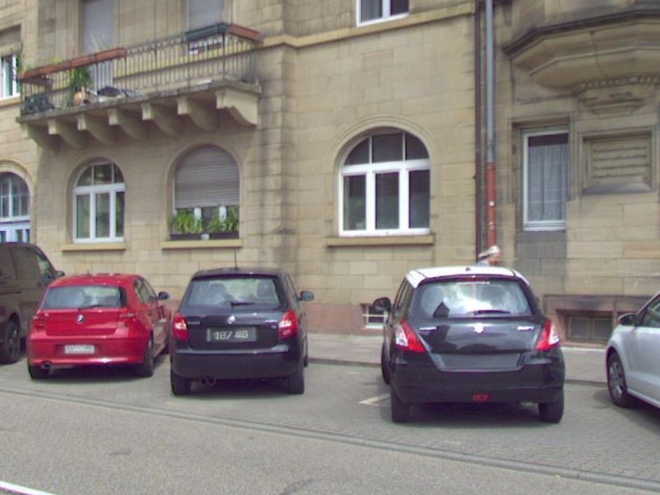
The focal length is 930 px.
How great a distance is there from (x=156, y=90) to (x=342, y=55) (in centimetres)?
449

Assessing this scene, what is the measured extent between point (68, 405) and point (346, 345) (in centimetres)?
596

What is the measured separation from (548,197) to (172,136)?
7.69 m

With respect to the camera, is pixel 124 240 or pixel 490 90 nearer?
pixel 490 90

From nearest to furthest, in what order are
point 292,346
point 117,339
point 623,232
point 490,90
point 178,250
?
point 292,346, point 117,339, point 623,232, point 490,90, point 178,250

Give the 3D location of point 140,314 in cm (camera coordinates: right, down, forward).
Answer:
(-260, 89, 1247)

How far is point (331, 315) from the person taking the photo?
17.0 m

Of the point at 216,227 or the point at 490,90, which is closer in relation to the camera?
the point at 490,90

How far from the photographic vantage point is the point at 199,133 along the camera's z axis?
18.5 m

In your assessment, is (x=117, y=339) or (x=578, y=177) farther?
(x=578, y=177)

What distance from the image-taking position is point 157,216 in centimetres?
1917

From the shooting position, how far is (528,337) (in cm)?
909

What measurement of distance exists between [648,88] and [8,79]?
16620 millimetres

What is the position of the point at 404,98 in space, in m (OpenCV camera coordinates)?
(1.24, -2.50, 16.26)

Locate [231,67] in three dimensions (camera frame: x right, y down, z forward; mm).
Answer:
(-1943, -3424, 17991)

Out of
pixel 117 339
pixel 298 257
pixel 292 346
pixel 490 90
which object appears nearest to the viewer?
pixel 292 346

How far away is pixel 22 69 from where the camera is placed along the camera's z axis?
2020cm

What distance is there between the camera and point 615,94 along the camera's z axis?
45.9ft

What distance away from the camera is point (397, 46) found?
16.3 metres

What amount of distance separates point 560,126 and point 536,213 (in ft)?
4.54

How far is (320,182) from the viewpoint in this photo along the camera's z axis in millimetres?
17255

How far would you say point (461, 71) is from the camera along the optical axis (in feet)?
51.3

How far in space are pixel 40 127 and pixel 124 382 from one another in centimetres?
998
